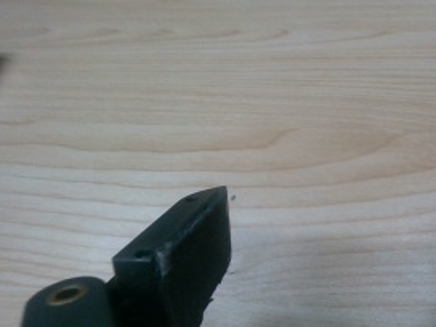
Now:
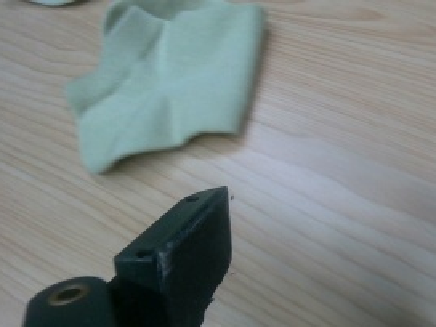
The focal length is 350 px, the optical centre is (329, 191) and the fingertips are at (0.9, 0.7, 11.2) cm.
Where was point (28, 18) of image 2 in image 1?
out of view
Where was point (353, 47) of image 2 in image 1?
[90, 54]
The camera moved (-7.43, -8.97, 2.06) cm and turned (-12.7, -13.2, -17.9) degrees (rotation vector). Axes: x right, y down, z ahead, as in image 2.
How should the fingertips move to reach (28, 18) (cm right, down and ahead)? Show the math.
Match in image 1: out of view, so can't triangulate
Estimated depth ≈ 22.4 cm
Right of the camera ≈ -19.5 cm
Down from the camera ≈ -11.2 cm
Offset = (right, down, depth) - fingertips = (-19.5, -11.2, 22.4) - (0.9, 0.7, 11.2) = (-20.4, -11.9, 11.2) cm
Between the fingers? no
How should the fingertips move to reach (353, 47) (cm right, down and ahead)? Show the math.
Match in image 1: (90, 54)
Lens distortion: small
Without the rotation = (90, 54) rotated by (12.7, 13.2, 17.9) degrees = (234, -82)
Disparity in y = -82 - 47 = -129 px
Pixels from centre = -82 - 191 = -273 px
Depth = (focal length · move down - pixels from centre · move ahead) / disparity = (350 · (-8.97) - (-273) · 2.06) / (-129) = (-3139.5 - (-562.38)) / (-129) = -2577.12 / (-129) = 20.0 cm
Right of the camera = (x - centre x) · depth / focal length = (353 - 329) · 20.0 / 350 = 1.4 cm
Down from the camera = (y - centre y) · depth / focal length = (47 - 191) · 20.0 / 350 = -8.2 cm
Offset = (right, down, depth) - fingertips = (1.4, -8.2, 20.0) - (0.9, 0.7, 11.2) = (0.5, -8.9, 8.8) cm
Between the fingers? no
